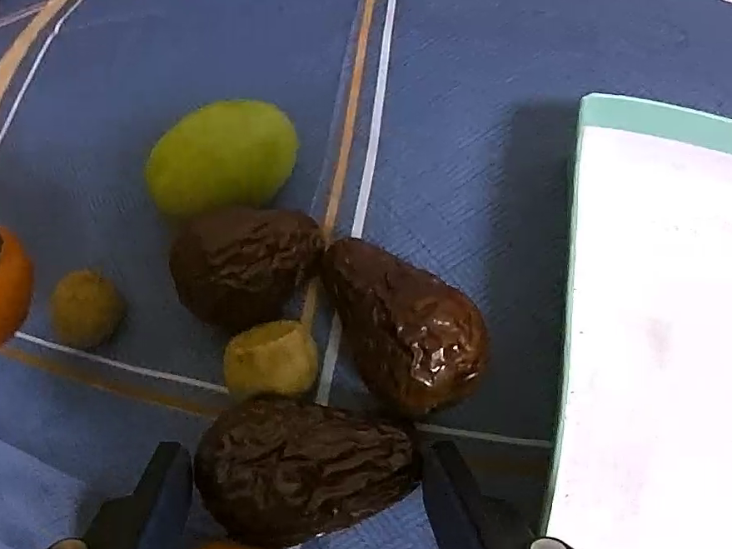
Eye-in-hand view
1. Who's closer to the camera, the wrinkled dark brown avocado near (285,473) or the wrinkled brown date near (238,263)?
wrinkled dark brown avocado
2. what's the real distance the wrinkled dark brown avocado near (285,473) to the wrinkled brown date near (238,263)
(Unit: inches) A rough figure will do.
2
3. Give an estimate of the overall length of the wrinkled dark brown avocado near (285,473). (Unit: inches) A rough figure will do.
2
